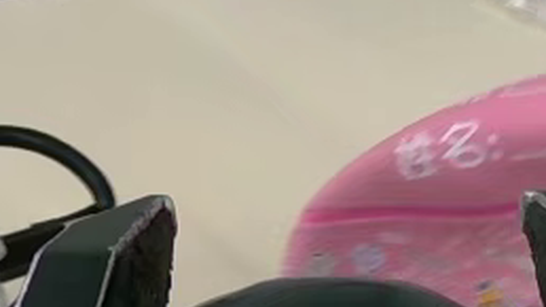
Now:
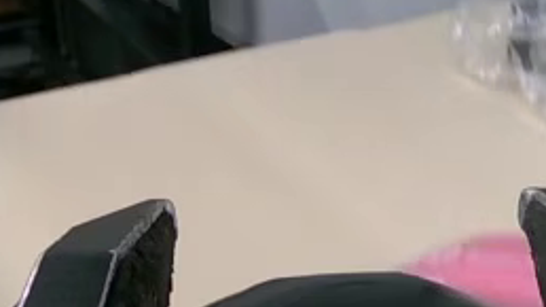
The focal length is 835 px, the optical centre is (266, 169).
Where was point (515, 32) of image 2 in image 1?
out of view
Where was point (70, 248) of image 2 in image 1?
on the gripper
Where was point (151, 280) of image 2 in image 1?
on the gripper
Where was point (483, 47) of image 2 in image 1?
out of view
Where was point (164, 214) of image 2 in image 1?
on the gripper
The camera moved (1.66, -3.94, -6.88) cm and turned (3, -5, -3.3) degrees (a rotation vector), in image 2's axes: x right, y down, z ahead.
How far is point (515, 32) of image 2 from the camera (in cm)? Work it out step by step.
Match in image 1: out of view, so can't triangulate
Estimated depth ≈ 78.3 cm
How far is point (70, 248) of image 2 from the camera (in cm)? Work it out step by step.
Match in image 1: it moves with the camera, so can't triangulate
Estimated depth ≈ 7.5 cm
